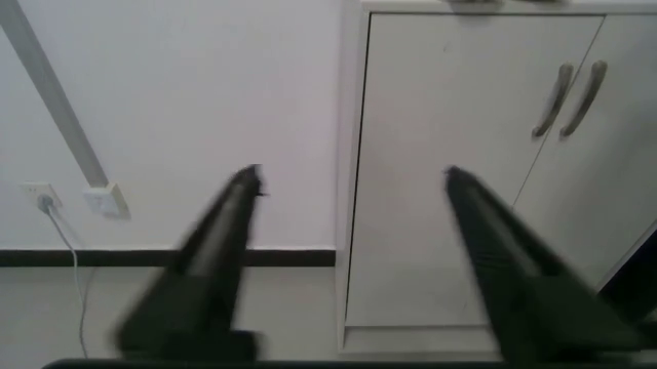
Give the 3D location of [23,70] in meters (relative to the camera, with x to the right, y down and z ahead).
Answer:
(-0.463, -0.180, 0.506)

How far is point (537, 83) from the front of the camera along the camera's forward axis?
31.8 cm

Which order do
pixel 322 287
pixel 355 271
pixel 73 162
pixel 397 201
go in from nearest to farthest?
pixel 397 201
pixel 355 271
pixel 73 162
pixel 322 287

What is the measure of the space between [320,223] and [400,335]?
0.284 metres

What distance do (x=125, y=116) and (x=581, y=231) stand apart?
28.23 inches

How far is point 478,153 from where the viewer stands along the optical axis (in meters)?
0.364

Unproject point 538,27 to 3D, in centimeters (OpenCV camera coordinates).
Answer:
(18.3, -13.9, 28.6)

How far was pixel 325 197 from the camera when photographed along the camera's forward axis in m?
0.680

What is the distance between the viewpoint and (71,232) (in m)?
0.716

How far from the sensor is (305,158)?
62.0 centimetres

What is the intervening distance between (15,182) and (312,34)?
62.9cm

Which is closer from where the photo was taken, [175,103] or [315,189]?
[175,103]

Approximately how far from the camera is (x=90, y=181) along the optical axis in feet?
2.040

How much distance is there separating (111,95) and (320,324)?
578 millimetres

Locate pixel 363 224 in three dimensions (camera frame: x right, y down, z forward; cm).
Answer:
(4.7, 4.7, 42.4)

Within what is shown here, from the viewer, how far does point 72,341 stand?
0.668 metres

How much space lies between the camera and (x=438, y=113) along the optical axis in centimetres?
33.0

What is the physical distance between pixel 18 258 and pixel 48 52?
0.530 m

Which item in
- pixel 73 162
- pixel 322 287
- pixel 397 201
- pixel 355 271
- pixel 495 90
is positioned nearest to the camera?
pixel 495 90

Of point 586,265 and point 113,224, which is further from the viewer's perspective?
point 113,224

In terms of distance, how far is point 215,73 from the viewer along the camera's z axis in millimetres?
524

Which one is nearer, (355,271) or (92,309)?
(355,271)

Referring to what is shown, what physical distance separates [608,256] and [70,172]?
0.916m
